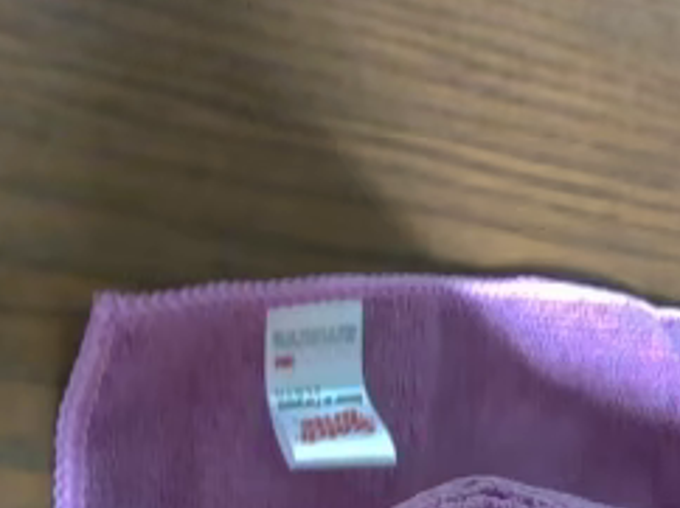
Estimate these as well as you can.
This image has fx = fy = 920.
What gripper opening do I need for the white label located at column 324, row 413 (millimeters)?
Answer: Approx. 20 mm
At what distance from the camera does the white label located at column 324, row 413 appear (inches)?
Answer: Approx. 7.3 in
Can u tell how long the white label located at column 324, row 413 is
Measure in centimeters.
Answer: Approx. 3.3 cm
